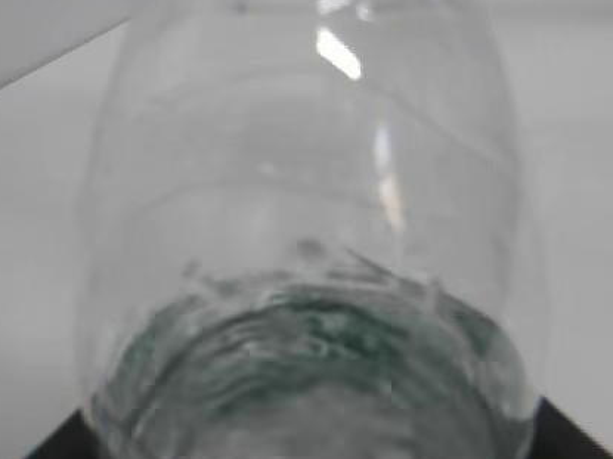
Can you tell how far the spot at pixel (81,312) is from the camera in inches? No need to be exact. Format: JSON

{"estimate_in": 10}

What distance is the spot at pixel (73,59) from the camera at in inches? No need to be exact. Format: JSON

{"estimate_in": 19}

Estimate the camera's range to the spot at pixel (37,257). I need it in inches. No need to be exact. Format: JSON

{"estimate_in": 11}

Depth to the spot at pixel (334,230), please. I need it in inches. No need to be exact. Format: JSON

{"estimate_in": 12}

